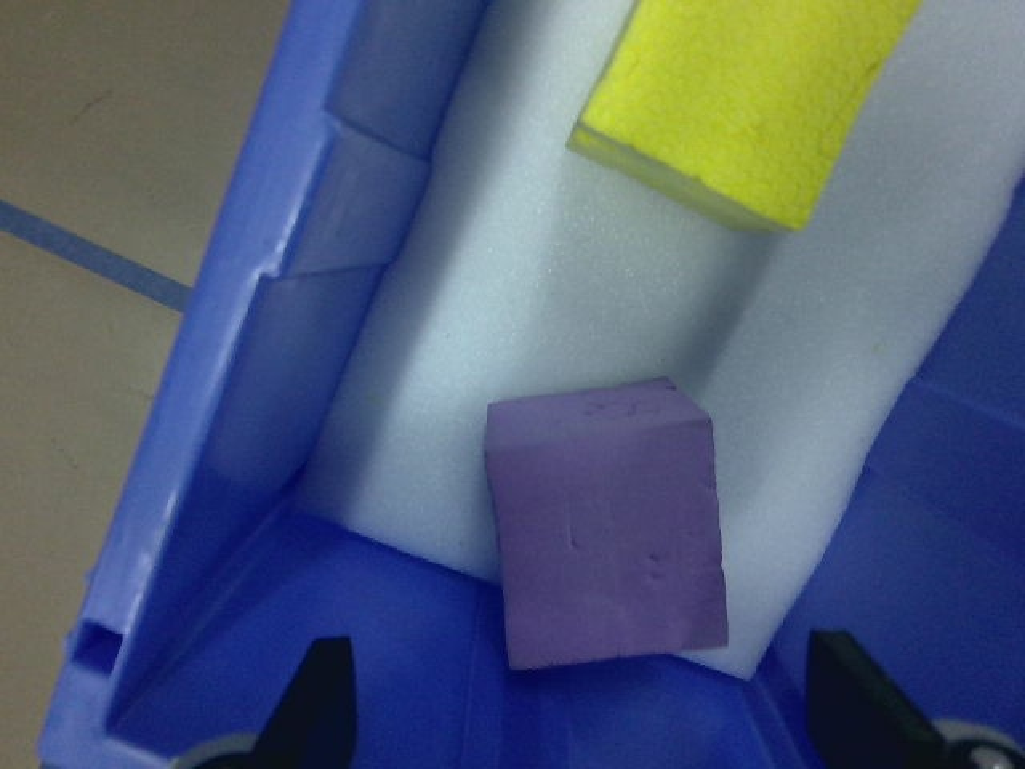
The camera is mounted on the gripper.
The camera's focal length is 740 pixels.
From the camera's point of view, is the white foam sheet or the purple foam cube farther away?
white foam sheet
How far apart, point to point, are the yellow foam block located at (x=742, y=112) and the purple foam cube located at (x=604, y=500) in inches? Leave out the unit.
3.8
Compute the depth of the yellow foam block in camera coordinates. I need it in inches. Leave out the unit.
6.5
